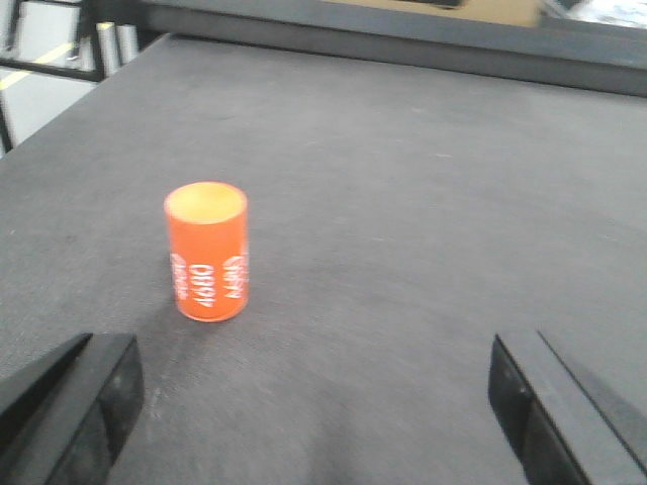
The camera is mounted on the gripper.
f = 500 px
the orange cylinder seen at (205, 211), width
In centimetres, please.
Around 4.3 cm across.
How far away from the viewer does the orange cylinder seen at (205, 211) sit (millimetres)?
About 278 mm from the camera.
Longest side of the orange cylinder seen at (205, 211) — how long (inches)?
My estimate is 3.4 in.
